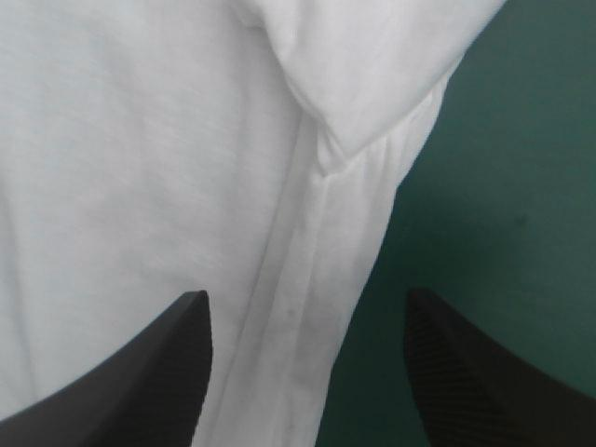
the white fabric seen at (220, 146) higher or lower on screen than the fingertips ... higher
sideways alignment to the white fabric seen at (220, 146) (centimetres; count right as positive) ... -2.9
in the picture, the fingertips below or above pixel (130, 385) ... above
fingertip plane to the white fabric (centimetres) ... 5.5
